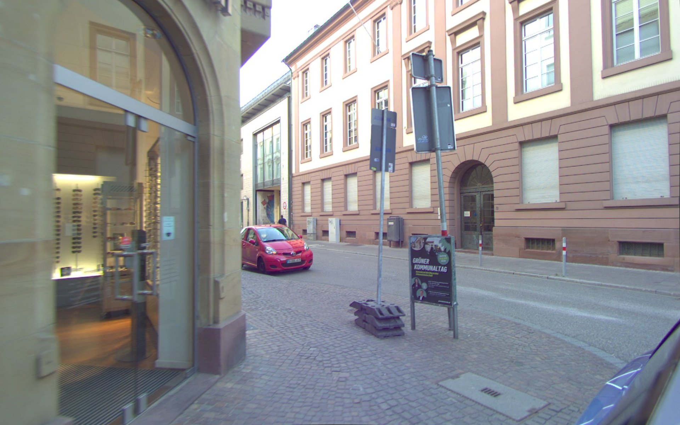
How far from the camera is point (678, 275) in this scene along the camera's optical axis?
8.58 meters

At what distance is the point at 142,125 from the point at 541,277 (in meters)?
9.78

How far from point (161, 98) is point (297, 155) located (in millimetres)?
23248

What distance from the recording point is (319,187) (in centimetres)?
2389

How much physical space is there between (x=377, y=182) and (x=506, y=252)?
805 cm

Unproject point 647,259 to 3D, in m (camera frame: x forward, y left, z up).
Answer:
(9.71, -8.61, -1.36)

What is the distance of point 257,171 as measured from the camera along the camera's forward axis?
34345 mm

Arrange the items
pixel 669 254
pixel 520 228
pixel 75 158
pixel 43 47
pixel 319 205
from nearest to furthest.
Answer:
pixel 43 47
pixel 75 158
pixel 669 254
pixel 520 228
pixel 319 205

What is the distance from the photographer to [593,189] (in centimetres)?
1079

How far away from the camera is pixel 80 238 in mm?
6437

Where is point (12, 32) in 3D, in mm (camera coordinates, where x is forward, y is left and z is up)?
(1580, 1450, 761)

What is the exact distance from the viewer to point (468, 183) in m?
16.2

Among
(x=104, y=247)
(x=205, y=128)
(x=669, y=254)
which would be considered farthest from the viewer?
(x=669, y=254)

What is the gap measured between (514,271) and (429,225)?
5.96m

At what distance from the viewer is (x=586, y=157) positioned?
10.9 m

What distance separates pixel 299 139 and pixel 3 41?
82.6 ft

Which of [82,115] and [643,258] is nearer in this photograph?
[82,115]

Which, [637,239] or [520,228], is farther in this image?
[520,228]

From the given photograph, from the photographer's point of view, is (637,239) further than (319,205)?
No

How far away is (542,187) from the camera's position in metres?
12.3

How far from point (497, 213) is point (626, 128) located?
4.57 m

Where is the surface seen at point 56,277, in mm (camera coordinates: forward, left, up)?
(6095, 4834, -1155)

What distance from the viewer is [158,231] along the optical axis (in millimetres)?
3059
